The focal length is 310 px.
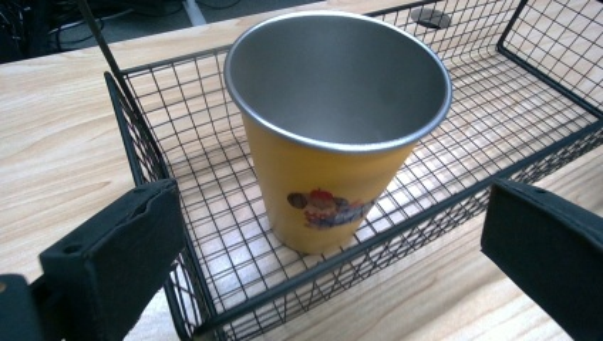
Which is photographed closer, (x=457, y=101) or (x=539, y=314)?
(x=539, y=314)

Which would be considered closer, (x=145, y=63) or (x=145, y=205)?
(x=145, y=205)

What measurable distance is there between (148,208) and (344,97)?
12.6cm

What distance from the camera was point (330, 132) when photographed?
186 mm

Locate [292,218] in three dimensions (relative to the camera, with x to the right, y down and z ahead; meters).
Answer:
(-0.005, 0.023, 0.148)

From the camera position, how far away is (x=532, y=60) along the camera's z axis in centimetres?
32.6

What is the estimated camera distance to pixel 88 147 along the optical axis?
23.2 centimetres

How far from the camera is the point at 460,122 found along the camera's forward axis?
26.4 centimetres

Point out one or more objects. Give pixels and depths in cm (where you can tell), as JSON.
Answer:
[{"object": "wire basket", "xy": [177, 283]}, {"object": "yellow cup", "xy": [334, 155], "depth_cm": 9.6}]

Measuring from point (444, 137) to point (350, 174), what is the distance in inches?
7.10

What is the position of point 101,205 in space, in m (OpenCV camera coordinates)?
(-0.133, 0.023, 0.204)

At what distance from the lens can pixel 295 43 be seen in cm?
14.7

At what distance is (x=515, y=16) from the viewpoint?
31.0cm

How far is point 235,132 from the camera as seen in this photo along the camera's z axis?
24.6 cm

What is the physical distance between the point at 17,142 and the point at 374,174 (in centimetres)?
27.0

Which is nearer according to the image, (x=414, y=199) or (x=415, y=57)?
(x=415, y=57)

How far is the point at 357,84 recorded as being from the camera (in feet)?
0.531

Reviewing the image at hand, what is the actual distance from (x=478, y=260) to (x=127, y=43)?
36.5 cm
